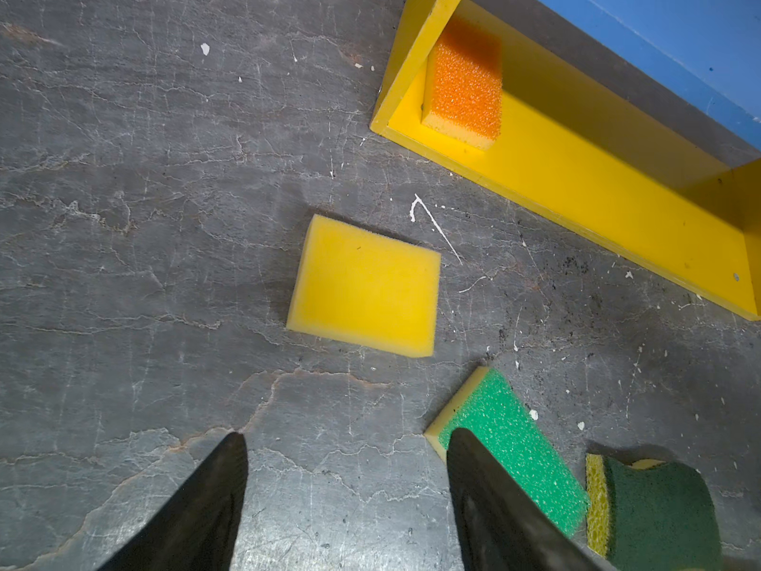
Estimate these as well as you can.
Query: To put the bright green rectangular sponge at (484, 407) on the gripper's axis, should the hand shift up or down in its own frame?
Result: down
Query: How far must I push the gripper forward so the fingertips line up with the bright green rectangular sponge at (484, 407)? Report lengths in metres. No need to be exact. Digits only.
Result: 0.10
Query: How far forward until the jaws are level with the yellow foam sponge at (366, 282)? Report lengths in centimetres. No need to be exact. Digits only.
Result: 13
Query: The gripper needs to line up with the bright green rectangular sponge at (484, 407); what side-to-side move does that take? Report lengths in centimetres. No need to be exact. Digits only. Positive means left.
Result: -10
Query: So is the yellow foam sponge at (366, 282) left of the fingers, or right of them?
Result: right
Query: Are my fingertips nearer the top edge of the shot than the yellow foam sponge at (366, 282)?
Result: no
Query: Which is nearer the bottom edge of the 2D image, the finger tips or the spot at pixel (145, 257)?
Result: the finger tips
